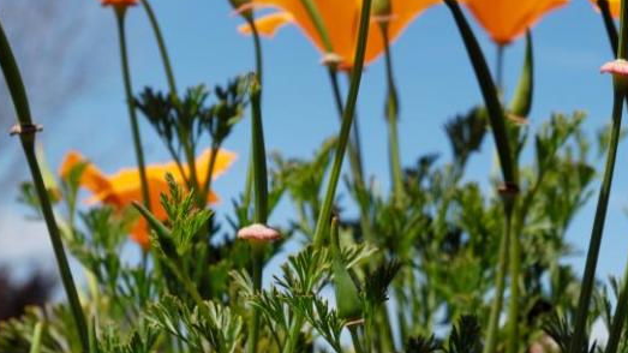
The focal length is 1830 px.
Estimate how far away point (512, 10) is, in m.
0.602
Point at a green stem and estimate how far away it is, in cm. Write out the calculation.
Location: (129, 105)
Edges: (117, 6), (148, 208)
Apparent span = sqrt((148 - 117)^2 + (208 - 6)^2) = 204 px
Actual span: about 5.3 cm
Depth = focal length * actual span / apparent span = 1830 * 5.3 / 204 = 47.5 cm
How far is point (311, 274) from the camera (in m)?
0.362
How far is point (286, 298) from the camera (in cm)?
36.0
